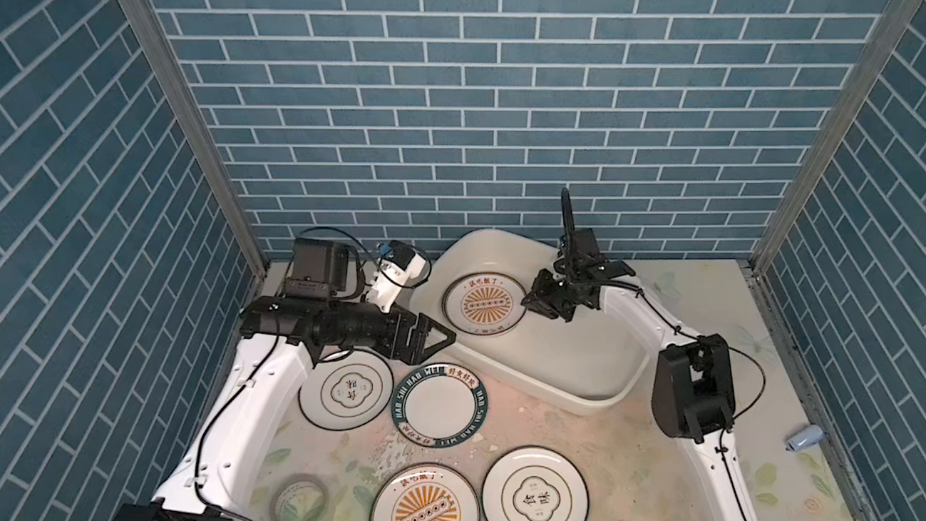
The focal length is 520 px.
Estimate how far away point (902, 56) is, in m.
0.853
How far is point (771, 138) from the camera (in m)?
1.025
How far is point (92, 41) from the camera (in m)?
0.751
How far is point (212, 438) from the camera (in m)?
0.455
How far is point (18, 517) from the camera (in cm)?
62.2
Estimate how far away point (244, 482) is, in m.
0.454
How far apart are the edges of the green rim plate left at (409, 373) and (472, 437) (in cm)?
17.8
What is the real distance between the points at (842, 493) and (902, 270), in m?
0.389
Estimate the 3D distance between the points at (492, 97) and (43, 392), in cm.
80.7
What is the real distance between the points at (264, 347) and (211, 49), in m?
0.654
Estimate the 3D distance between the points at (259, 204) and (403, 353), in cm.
66.4
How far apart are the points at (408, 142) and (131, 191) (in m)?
0.475
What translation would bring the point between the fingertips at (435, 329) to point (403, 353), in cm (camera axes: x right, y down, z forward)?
-3.2, 2.8, -8.5
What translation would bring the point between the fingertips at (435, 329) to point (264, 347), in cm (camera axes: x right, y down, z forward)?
-14.2, 0.9, -24.9
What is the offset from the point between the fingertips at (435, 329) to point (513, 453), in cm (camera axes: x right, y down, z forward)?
12.1, 22.2, 14.7
